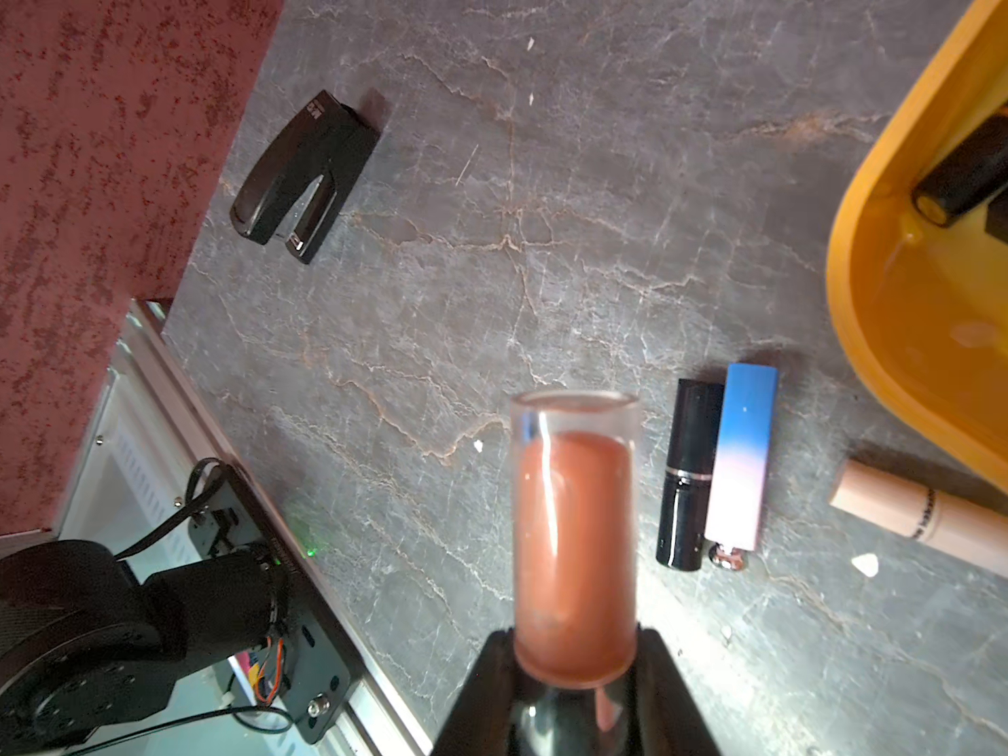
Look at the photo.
Prompt: If a cloth were dragged sideways across the view toward the left, which would be the final one it met, the beige tube or the blue-and-pink lipstick at [744, 458]?
Response: The blue-and-pink lipstick

Prompt: If the arm picks up objects in order from the left of the image to the right, which does it grab first, the stapler or the black lipstick at [687, 472]?
Response: The stapler

Prompt: If the beige tube stays put and the black lipstick at [687, 472] is nudged so they separate, which way is the black lipstick at [687, 472] nudged, left or right, as the camera sees it?
Response: Left

Prompt: Suppose a detector swapped the horizontal pixel positions of the stapler and the blue-and-pink lipstick at [744, 458], with x growing rightward. Would the x-value it gives the blue-and-pink lipstick at [744, 458] be too large or too small?
Response: Too small

